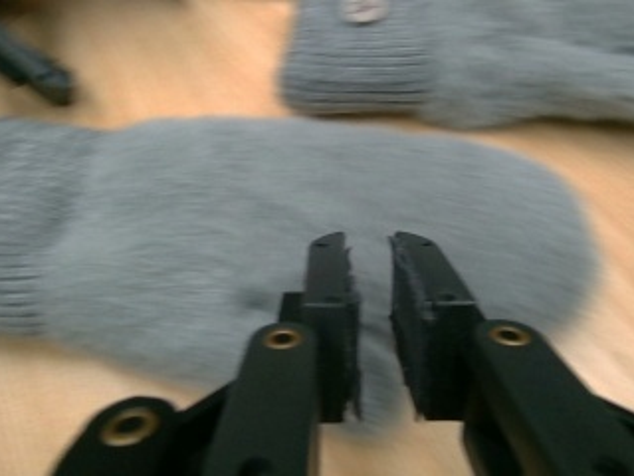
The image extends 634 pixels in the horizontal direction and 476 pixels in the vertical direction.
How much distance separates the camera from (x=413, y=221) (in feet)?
0.45

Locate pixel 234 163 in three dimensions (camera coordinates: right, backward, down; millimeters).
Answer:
(-31, -163, -28)

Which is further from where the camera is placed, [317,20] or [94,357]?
[317,20]

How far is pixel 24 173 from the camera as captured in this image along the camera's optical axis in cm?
16.5

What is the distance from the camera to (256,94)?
0.668 ft

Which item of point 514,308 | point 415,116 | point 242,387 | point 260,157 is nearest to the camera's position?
point 242,387

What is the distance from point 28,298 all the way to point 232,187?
2.91 inches

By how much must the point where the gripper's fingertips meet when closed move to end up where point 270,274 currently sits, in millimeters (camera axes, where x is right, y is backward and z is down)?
(-27, -19, 5)

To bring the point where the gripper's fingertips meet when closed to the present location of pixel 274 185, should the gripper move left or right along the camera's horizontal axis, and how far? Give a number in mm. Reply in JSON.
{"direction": "left", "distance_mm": 28}

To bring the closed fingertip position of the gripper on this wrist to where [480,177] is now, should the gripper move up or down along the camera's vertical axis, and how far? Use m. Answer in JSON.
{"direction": "up", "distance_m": 0.027}

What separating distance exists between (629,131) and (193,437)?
0.20 m

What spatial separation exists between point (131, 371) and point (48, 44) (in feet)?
0.64

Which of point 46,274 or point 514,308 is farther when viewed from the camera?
point 46,274

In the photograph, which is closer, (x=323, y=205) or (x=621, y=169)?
(x=323, y=205)

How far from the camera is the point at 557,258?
13.5 centimetres

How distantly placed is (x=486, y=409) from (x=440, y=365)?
10 millimetres

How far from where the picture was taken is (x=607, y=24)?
0.547 ft

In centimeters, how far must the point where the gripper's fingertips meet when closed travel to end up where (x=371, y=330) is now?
1.8

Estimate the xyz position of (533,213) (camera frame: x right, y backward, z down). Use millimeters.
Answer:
(73, -141, -8)

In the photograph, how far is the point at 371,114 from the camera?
19.1 centimetres

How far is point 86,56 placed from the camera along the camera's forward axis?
0.23 meters

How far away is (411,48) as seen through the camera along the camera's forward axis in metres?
0.17

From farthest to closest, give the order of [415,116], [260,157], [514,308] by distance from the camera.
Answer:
[415,116]
[260,157]
[514,308]

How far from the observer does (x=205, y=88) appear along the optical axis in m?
0.21

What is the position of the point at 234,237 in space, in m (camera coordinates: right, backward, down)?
(-0.026, -0.141, 0.000)

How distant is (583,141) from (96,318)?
0.20m

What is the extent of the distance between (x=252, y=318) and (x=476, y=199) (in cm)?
7.9
